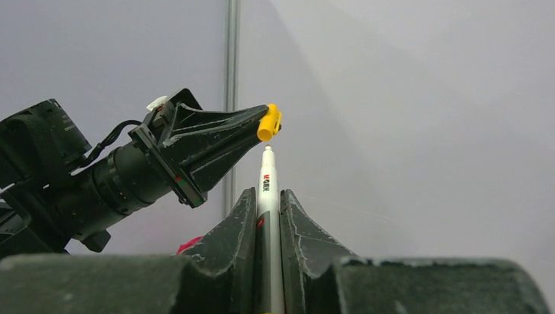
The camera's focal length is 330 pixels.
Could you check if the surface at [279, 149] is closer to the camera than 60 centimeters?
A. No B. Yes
A
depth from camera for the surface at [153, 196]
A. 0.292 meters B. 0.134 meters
A
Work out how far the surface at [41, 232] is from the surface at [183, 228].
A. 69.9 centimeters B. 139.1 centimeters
A
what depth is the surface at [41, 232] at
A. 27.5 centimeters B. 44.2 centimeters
A
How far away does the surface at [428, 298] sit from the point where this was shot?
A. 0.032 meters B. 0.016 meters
A
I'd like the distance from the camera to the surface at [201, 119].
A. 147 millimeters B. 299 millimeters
B
